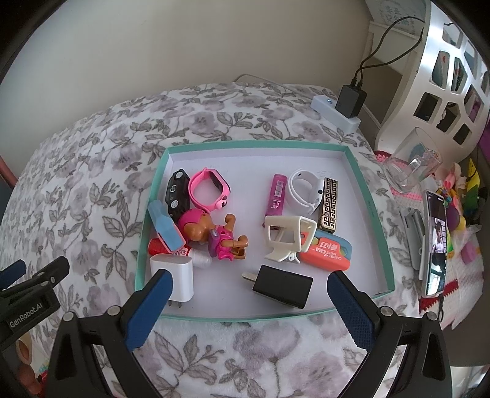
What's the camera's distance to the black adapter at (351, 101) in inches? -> 11.0 in
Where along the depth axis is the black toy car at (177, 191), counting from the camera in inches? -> 8.6 in
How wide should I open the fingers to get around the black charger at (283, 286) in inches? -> 1.1 in
